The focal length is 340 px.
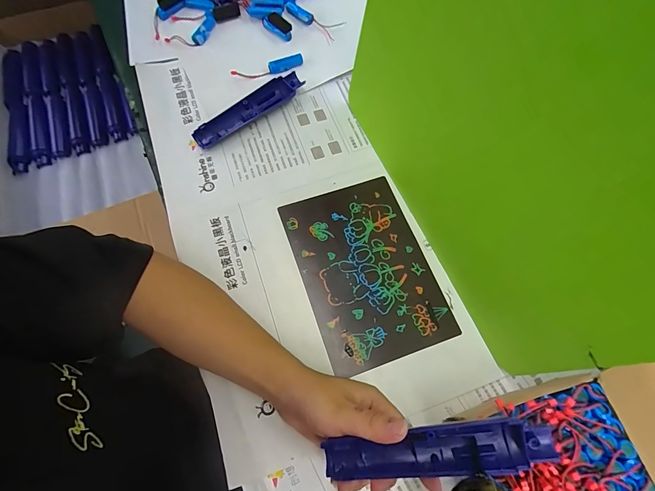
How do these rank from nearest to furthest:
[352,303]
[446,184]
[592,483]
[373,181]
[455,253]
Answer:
[592,483] < [352,303] < [373,181] < [446,184] < [455,253]

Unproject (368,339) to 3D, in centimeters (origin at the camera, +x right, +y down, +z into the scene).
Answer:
(4.4, 10.1, 36.8)

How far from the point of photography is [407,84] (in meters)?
0.450

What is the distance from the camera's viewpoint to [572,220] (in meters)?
0.589

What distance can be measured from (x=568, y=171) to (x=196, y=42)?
0.616 metres

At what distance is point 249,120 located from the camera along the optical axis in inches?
17.90

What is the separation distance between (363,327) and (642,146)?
538 millimetres

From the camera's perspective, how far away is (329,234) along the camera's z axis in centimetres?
41.2

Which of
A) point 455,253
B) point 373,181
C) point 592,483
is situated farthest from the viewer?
point 455,253

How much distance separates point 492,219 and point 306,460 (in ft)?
1.660

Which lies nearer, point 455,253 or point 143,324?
point 143,324

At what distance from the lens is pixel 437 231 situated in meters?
0.656

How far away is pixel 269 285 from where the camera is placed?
1.256 ft

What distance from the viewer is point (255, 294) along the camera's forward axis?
380 mm

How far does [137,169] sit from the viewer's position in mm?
662

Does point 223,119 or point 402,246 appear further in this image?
point 223,119

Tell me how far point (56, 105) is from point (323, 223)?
62.9cm

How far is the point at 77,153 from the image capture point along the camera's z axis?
634 millimetres

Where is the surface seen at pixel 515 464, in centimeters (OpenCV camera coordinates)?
(13.8, 16.0, 25.0)

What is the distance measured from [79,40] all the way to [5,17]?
0.407 ft

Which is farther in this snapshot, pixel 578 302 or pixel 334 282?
pixel 578 302

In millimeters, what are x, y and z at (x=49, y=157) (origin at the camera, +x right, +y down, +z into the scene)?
(-507, -161, 620)

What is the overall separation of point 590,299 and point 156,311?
2.280 feet
